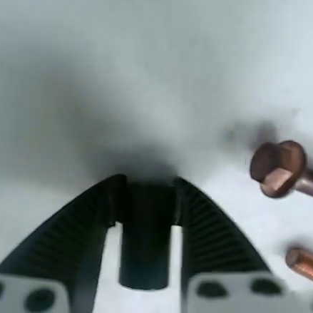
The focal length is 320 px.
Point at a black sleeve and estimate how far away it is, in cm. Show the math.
Pixel: (145, 244)
Opposite edges: (123, 233), (170, 238)
Size in the image = √((170 - 123)² + (238 - 233)²) = 47 px
True size ≈ 1.9 cm
Distance from the camera = focal length · true size / size in the image = 320 · 1.9 / 47 = 12.9 cm
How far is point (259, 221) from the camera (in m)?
0.148
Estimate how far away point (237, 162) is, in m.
0.136
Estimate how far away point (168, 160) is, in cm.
13.6
